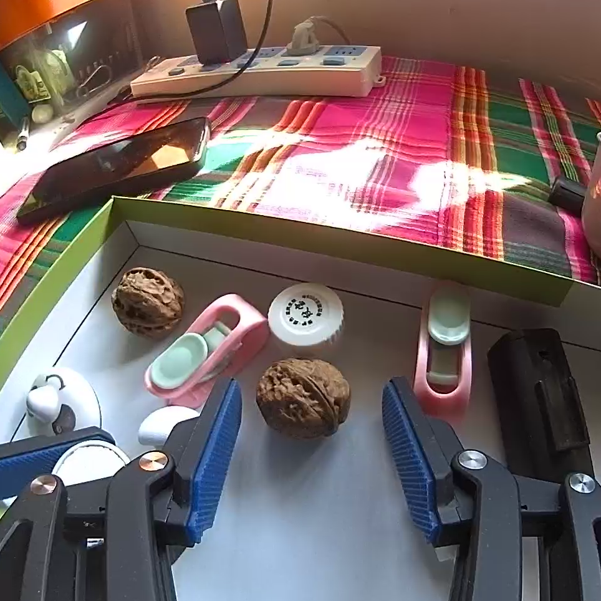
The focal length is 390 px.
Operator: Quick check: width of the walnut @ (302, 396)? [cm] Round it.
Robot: 3 cm
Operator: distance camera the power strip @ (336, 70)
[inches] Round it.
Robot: 11 in
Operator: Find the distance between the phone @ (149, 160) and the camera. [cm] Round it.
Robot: 24 cm
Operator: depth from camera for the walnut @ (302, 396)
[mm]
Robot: 109 mm
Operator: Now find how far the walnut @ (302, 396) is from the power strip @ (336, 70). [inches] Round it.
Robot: 10 in
